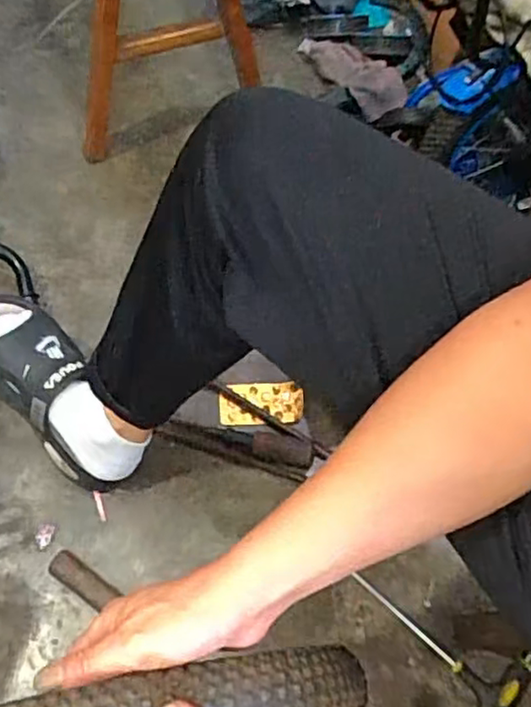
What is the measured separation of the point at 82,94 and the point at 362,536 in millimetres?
1028

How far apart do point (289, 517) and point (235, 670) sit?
0.099 metres

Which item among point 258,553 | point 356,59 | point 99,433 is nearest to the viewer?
point 258,553

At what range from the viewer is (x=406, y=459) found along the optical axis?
36.7 centimetres

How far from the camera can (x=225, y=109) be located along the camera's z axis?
16.90 inches

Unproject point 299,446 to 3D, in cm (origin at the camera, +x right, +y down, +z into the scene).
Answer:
(3.6, 11.2, 82.2)

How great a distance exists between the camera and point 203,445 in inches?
32.89

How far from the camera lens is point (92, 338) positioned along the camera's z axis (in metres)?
0.917

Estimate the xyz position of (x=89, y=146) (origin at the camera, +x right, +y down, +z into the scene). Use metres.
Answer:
(-0.303, -0.356, 1.063)

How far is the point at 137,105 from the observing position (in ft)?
3.500

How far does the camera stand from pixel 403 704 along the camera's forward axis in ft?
2.388

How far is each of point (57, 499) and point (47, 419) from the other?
0.411 ft

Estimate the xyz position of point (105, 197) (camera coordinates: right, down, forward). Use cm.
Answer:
(-26.0, -25.1, 100.4)

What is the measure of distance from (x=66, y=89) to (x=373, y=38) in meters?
0.553

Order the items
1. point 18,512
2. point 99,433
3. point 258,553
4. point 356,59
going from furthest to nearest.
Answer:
point 356,59 → point 18,512 → point 99,433 → point 258,553

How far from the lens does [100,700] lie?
37.1 cm

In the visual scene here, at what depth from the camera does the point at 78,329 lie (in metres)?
0.923

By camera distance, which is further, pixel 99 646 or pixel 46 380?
pixel 46 380

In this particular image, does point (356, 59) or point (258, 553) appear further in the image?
point (356, 59)

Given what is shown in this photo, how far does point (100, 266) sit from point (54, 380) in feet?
0.969

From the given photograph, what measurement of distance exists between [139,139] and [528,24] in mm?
654

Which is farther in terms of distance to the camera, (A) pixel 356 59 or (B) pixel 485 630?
(A) pixel 356 59

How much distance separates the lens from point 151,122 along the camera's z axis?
1096mm
